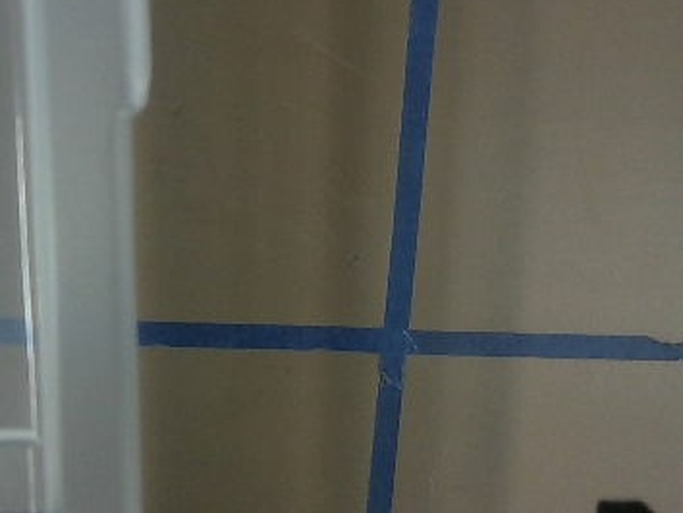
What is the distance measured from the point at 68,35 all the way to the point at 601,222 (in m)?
0.208

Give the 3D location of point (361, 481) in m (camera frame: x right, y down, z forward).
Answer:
(0.008, 0.088, 0.360)

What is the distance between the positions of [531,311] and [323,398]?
0.087 metres

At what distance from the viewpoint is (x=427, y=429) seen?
1.177ft

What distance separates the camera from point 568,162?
34.0cm

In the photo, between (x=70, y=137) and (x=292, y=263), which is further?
(x=292, y=263)

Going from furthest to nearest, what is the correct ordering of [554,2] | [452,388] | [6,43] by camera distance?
[452,388] → [554,2] → [6,43]

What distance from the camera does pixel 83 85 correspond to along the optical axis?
30.2cm

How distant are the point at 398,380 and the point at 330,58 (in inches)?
4.97

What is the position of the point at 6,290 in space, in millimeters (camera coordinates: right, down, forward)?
(-121, 13, 316)

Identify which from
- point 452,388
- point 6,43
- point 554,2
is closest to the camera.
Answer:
point 6,43

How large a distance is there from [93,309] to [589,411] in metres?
0.198

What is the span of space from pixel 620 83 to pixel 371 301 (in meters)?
0.122

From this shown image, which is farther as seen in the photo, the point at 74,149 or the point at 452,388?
the point at 452,388

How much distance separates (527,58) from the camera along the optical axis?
0.327 metres

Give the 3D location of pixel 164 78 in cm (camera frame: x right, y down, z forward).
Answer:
(-6.2, -6.3, 30.7)

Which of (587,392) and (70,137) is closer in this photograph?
(70,137)

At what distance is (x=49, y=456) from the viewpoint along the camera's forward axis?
335 mm

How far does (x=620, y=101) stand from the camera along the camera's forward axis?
337 mm

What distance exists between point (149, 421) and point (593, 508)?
0.602ft

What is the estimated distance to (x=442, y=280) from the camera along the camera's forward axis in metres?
0.344

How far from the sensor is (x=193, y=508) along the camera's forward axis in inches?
13.81

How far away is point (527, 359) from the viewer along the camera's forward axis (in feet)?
1.175
